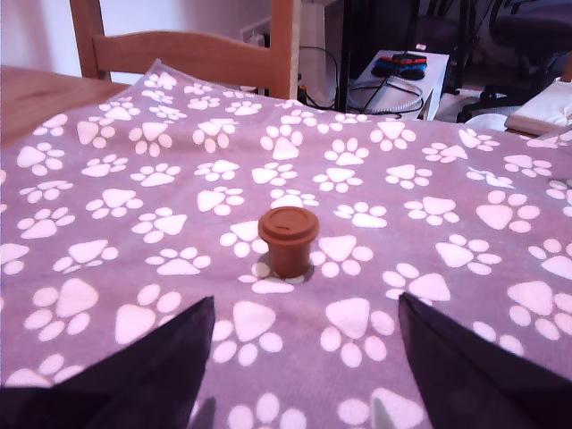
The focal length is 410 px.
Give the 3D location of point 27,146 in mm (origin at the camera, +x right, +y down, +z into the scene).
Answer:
(-197, -52, 311)

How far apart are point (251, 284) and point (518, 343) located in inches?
4.78

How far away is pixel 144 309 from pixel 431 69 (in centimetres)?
157.6

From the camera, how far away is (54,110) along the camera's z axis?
408 millimetres

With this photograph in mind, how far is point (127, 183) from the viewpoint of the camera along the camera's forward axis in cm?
28.7

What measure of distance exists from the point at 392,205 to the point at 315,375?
13.0 cm

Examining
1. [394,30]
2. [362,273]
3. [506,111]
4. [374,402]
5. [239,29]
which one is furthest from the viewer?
[394,30]

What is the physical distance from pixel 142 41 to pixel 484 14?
2.300 meters

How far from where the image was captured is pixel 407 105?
119.8 cm

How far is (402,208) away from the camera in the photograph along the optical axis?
0.254 meters

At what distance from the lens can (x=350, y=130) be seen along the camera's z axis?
1.055 feet

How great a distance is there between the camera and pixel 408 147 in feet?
1.036

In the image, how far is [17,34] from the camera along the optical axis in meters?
0.555

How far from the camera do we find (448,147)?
31.3 cm

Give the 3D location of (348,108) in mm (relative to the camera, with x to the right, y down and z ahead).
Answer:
(184, -314, 1203)

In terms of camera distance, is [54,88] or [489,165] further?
[54,88]

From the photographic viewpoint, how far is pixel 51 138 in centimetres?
32.0

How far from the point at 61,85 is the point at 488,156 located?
1.497ft

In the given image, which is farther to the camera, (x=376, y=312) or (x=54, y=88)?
(x=54, y=88)

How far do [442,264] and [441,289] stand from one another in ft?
0.063

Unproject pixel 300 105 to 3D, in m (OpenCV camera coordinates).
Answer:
(0.015, -0.107, 0.395)

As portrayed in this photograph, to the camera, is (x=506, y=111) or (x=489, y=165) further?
(x=506, y=111)

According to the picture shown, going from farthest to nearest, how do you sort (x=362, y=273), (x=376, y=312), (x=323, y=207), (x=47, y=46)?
(x=47, y=46)
(x=323, y=207)
(x=362, y=273)
(x=376, y=312)
